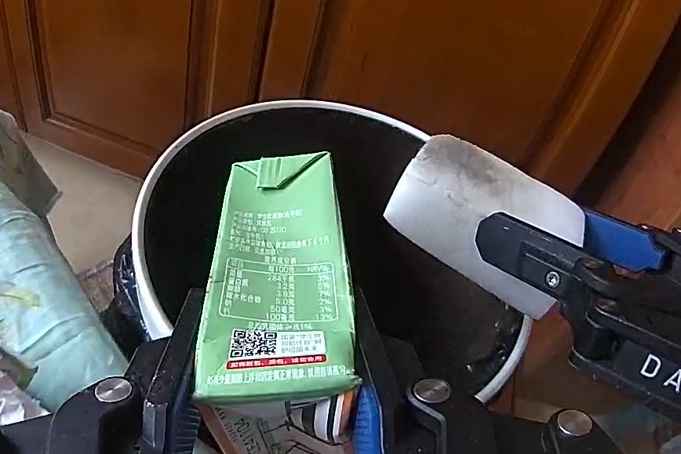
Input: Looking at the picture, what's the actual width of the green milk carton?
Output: 32 mm
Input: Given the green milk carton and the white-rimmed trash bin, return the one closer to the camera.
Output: the green milk carton
